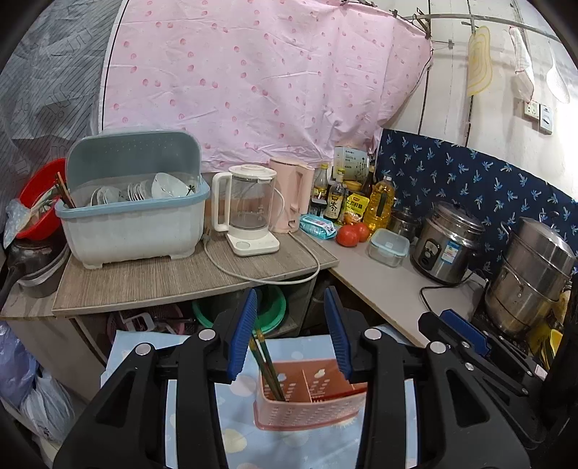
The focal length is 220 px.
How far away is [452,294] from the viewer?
615mm

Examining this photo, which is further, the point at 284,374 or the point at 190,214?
the point at 190,214

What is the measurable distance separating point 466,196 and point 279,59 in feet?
3.065

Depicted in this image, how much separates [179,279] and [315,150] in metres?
0.756

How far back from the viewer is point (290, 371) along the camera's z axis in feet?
0.853

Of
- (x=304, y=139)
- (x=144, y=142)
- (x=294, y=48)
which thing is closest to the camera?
(x=144, y=142)

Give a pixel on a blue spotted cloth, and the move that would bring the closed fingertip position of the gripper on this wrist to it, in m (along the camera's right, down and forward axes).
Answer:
[241,418], offset (-0.078, 0.265, 0.132)

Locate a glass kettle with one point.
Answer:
[249, 212]

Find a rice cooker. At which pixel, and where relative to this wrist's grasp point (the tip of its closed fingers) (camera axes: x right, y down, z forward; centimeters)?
[446,245], offset (52.4, 0.1, 47.7)

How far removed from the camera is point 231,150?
28.00 inches

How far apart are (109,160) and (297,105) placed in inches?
26.88

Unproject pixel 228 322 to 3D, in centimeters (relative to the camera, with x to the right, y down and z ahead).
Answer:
(-2.6, 3.8, 8.8)

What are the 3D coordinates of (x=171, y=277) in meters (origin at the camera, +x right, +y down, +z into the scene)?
(-0.276, 0.101, 0.459)

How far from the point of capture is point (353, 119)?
93.4cm

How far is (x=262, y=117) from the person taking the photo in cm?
70.8

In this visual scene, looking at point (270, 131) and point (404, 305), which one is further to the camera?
point (270, 131)

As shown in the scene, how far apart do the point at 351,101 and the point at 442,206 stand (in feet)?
2.030

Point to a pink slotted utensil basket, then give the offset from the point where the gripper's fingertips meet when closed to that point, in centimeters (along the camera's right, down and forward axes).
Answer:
[311, 408], offset (2.7, 17.8, 7.9)

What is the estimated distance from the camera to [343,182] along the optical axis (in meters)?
1.051

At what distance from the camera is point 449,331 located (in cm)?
11.5

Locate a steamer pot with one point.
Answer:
(531, 274)

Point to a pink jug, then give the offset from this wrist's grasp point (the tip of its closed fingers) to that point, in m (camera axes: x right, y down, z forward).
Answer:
[293,194], offset (0.012, -0.161, 0.570)

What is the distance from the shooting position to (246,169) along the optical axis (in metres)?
0.575
